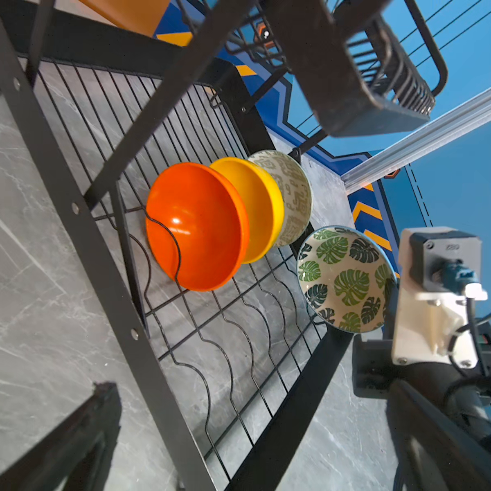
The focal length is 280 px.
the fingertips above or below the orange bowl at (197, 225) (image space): below
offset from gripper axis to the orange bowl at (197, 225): left 6.1 centimetres / down 2.5 centimetres
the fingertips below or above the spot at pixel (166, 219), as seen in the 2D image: below
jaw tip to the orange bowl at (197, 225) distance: 20.6 centimetres
